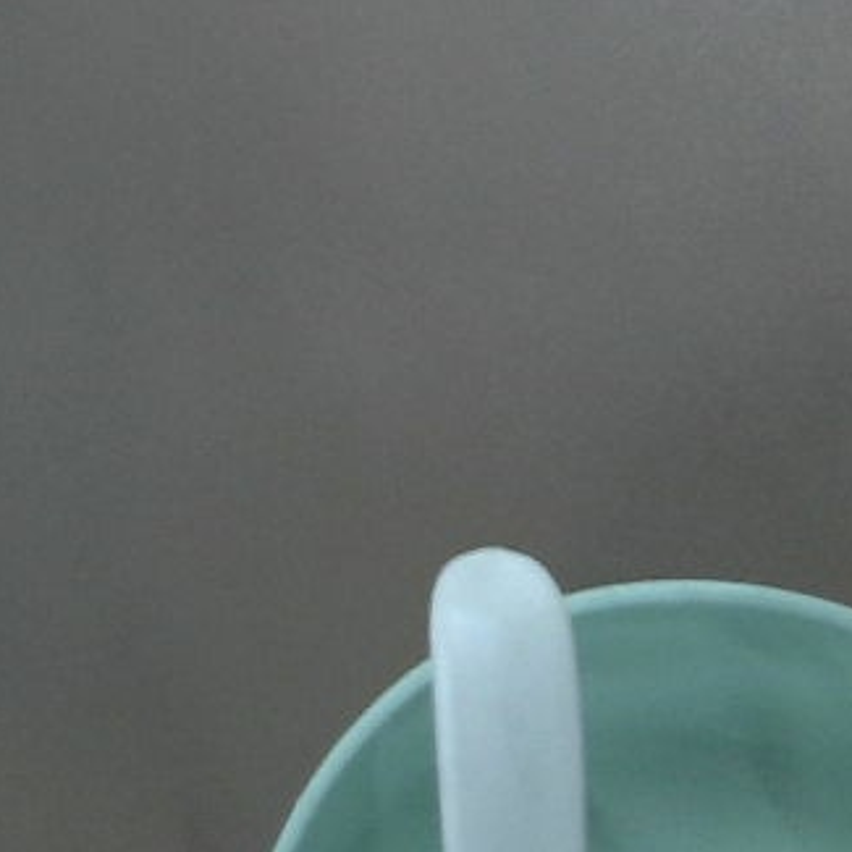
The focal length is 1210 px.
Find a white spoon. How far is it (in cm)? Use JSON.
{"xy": [504, 672], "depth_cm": 12.9}
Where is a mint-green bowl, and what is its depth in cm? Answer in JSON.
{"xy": [832, 803], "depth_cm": 20.3}
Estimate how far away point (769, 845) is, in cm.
21.0
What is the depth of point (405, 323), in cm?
24.7
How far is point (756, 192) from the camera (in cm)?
23.2
